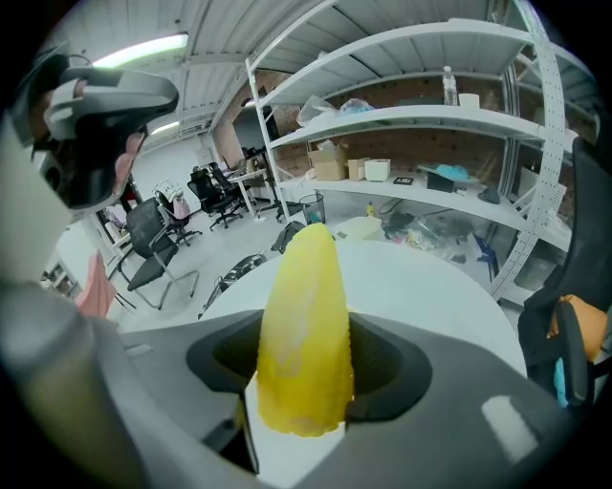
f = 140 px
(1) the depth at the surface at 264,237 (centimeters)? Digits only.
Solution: 173.8
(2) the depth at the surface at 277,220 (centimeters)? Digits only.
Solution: 200.5
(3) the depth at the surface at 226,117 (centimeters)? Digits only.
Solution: 246.5
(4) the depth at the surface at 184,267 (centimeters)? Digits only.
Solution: 154.8
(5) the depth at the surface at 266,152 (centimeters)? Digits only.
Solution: 166.1
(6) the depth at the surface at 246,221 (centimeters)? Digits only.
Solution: 232.2
